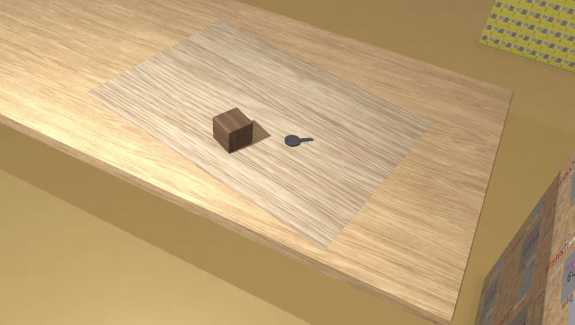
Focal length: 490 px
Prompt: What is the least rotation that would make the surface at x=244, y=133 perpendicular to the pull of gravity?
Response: 90 degrees

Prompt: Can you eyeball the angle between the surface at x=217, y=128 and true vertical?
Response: 0 degrees

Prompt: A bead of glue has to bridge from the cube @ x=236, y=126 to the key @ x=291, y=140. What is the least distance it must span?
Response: 6 cm

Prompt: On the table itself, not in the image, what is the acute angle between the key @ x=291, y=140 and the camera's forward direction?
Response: 75 degrees

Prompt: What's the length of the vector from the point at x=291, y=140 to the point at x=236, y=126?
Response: 11 cm

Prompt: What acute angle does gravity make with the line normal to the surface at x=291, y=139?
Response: 1 degree

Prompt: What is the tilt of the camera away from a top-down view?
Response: 45 degrees

